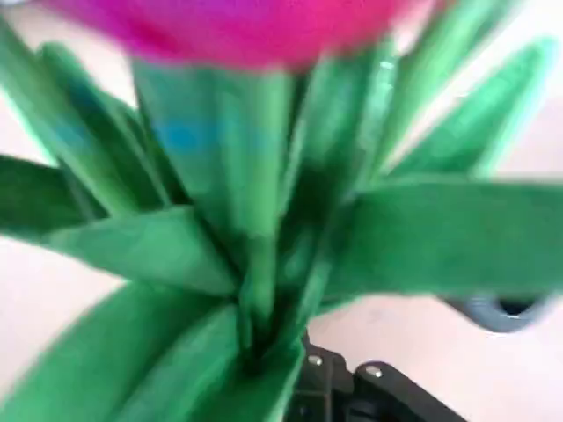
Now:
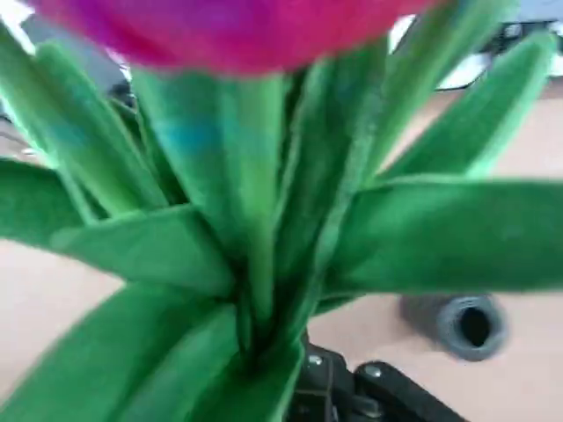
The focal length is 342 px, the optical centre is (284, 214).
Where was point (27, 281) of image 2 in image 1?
out of view
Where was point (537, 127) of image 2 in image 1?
out of view
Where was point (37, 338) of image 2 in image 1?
out of view
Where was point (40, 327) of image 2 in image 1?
out of view
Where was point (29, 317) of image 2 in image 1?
out of view
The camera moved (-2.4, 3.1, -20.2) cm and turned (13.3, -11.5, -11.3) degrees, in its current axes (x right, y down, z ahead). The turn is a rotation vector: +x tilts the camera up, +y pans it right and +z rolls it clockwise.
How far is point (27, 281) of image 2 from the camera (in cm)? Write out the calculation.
Same point in image 1: out of view, so can't triangulate
Estimated depth ≈ 71.0 cm
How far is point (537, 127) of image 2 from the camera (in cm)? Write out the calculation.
Same point in image 1: out of view, so can't triangulate
Estimated depth ≈ 67.8 cm
